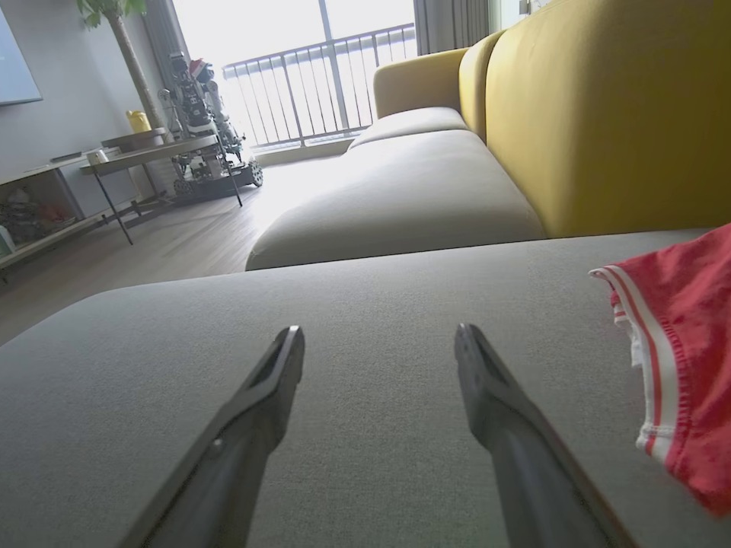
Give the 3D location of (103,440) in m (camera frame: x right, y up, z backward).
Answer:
(-0.197, -0.126, -0.283)

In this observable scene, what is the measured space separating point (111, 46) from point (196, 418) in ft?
12.26

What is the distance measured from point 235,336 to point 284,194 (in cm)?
225.6

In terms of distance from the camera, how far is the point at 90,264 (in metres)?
2.02

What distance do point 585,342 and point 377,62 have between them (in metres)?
3.56

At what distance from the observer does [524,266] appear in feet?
1.27

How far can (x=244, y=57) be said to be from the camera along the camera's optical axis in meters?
3.45

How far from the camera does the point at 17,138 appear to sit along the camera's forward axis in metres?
2.24

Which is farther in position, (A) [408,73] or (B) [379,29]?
(B) [379,29]

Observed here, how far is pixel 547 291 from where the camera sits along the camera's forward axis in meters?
0.34

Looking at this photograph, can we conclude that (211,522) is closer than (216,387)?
Yes

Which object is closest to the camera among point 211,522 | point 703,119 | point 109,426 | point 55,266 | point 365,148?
point 211,522

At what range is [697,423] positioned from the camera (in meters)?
0.18

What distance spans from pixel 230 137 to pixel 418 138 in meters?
1.95

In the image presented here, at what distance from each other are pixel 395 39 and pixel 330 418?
3595 mm

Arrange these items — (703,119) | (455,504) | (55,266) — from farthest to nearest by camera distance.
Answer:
(55,266) → (703,119) → (455,504)

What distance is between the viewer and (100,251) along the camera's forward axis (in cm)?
219.9

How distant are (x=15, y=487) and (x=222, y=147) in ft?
8.68

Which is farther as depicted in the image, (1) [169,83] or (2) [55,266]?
(1) [169,83]

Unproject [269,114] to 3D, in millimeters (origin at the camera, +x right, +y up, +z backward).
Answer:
(-925, 1537, -3647)

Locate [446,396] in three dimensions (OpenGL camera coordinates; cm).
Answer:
(5.4, -8.2, -25.3)

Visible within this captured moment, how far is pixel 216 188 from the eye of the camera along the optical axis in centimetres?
279.3

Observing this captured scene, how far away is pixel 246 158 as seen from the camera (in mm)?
2994
